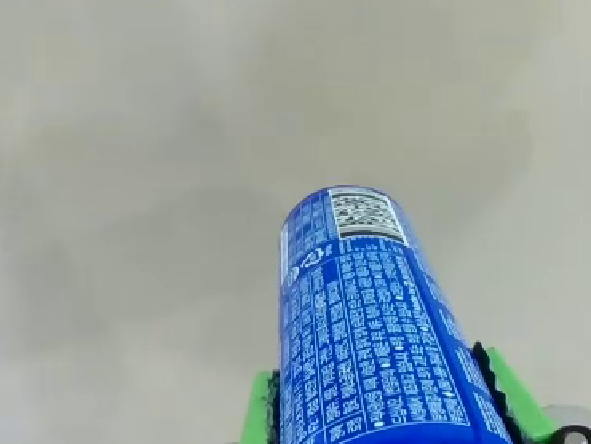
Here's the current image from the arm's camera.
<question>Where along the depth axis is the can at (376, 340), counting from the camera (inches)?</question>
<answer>Its depth is about 5.2 in.</answer>
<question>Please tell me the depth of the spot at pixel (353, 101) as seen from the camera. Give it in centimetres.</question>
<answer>Somewhere near 24.4 cm.</answer>
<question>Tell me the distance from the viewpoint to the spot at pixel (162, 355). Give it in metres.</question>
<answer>0.308 m from the camera.</answer>
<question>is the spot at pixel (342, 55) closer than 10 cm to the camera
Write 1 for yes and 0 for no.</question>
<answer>0</answer>
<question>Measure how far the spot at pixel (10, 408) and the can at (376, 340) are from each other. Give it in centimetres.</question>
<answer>Close to 30.2 cm.</answer>
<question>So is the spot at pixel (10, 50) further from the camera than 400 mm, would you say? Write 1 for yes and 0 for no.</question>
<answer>0</answer>
